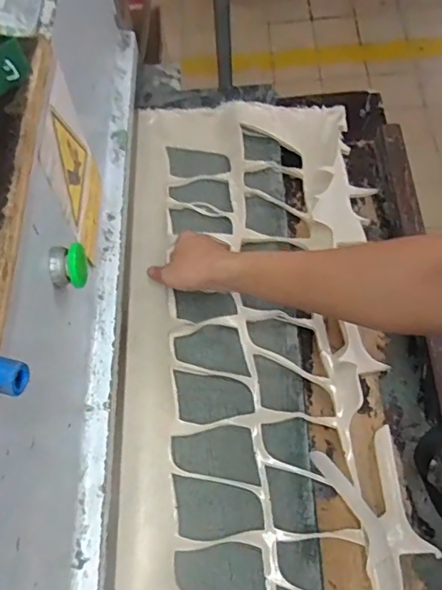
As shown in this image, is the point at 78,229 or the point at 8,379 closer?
the point at 8,379

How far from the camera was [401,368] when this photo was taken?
62.4cm

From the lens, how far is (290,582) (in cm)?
50.8

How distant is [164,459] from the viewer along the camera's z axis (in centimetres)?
57.8

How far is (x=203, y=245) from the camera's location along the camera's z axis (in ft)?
1.85

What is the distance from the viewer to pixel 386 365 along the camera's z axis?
622 mm

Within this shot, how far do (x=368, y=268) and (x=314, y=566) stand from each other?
1.022 feet

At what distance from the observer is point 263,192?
75.1cm

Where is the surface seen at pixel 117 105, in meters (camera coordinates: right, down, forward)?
(-0.141, -0.256, 0.722)

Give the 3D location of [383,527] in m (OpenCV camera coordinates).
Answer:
(0.172, 0.246, 0.530)

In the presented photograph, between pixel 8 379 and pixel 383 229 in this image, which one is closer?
pixel 8 379

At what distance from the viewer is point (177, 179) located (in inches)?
30.57

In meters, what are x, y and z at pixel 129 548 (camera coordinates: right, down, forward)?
(-0.099, 0.273, 0.533)

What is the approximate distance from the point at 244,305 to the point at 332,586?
32.8 centimetres

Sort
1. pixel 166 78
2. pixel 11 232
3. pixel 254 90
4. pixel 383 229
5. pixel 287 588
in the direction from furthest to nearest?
1. pixel 166 78
2. pixel 254 90
3. pixel 383 229
4. pixel 287 588
5. pixel 11 232

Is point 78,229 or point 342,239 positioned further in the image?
point 342,239

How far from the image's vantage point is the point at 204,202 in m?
0.75

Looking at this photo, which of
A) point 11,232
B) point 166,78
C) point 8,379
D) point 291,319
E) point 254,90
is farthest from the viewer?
point 166,78

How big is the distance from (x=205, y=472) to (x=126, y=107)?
19.51 inches

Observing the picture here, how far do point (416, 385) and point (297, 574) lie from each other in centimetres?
25.8

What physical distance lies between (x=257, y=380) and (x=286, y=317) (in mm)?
92

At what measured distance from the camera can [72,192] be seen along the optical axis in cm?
52.1

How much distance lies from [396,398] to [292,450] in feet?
0.47
